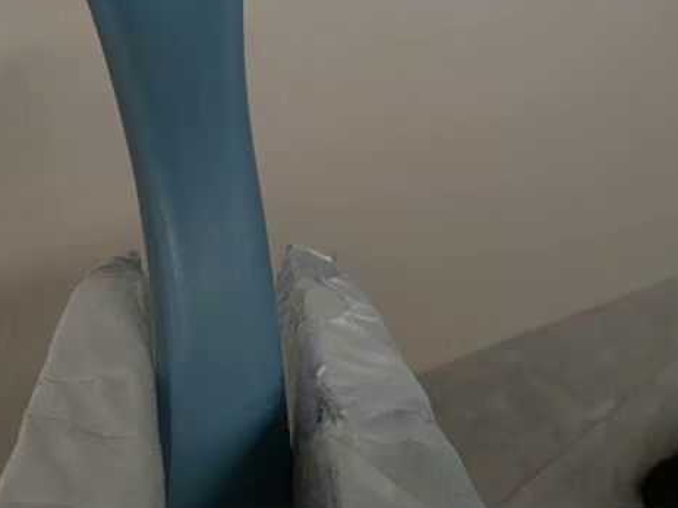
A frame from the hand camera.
Estimate the camera's range to pixel (410, 202). In millimetres, please. Format: JSON
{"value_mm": 383}

Which is closer to the camera if you compare pixel (324, 2) and pixel (617, 111)? Format: JSON
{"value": "pixel (324, 2)"}

depth from camera for pixel (384, 31)
In millimetres, please. Format: JSON
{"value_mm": 359}

What's the distance to pixel (473, 183) from the camera position in millimetres? Format: JSON
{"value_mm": 391}

